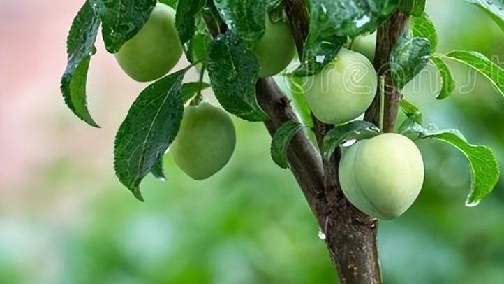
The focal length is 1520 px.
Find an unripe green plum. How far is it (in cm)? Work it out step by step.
Pixel: (382, 175)
Endpoints: (344, 194), (421, 155)
Size in pixels = √((421 - 344)² + (194 - 155)²) = 86 px
Actual size ≈ 3.6 cm
Depth = focal length · actual size / size in pixels = 1520 · 3.6 / 86 = 63.6 cm
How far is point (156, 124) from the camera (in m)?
0.653
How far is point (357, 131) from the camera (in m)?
0.636
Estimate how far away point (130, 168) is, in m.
0.645
